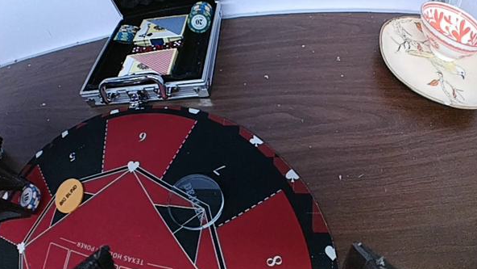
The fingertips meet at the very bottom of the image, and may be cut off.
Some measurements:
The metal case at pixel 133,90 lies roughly 315 mm from the fingertips.
